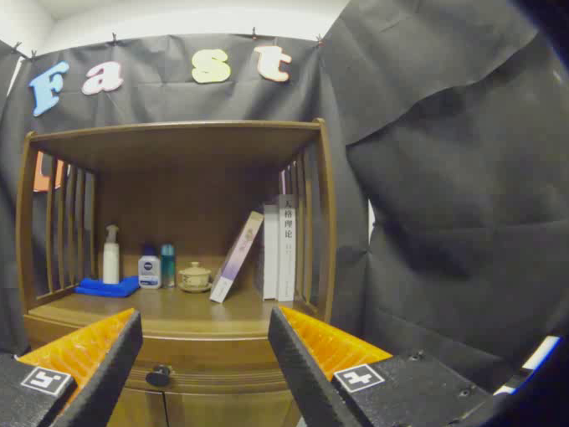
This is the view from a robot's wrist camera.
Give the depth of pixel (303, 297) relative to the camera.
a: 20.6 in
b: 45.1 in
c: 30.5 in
a
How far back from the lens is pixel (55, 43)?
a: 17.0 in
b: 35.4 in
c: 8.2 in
b
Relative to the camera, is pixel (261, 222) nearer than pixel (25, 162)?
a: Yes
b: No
b
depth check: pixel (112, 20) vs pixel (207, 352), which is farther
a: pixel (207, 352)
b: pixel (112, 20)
b
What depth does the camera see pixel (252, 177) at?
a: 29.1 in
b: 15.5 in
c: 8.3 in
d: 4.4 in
a
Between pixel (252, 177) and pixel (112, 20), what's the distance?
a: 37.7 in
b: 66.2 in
b
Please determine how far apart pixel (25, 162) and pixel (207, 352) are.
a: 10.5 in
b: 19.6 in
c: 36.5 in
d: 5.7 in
b
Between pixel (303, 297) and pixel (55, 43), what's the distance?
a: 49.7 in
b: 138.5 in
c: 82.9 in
c
